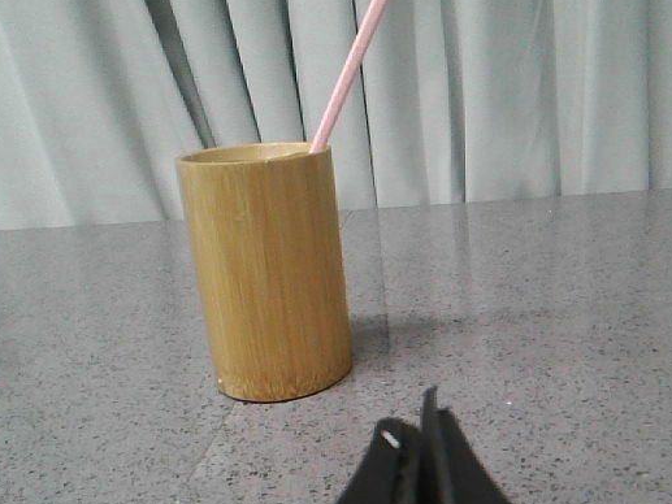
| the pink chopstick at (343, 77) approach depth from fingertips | 25.3 centimetres |
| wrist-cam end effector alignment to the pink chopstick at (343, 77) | Left by 3.7 centimetres; up by 5.7 centimetres |
